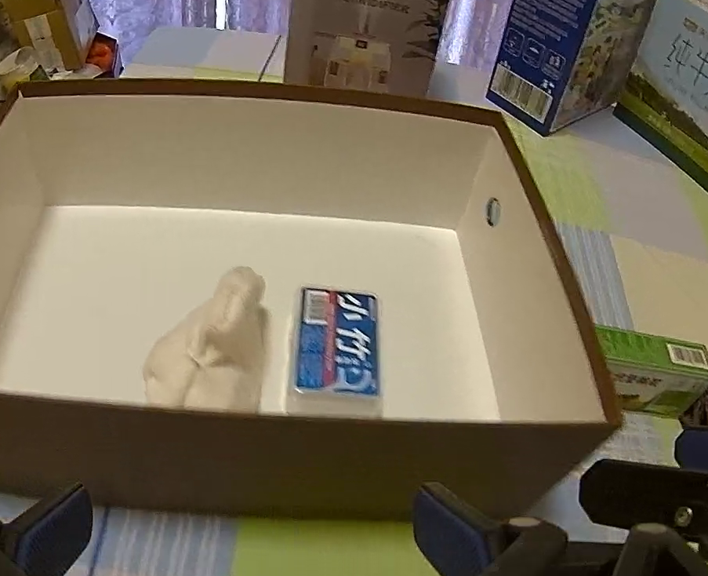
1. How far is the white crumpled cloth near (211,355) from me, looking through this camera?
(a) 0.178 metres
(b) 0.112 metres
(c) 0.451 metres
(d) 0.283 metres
d
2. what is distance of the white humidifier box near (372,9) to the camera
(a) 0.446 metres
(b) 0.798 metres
a
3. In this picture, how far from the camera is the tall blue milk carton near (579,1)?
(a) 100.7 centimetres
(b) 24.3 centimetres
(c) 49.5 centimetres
c
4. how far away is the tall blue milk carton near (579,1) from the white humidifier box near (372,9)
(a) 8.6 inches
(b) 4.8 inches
a
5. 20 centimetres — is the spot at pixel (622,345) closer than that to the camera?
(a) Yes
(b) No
b
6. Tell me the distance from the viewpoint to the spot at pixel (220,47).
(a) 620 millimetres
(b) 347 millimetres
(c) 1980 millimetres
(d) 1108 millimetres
a
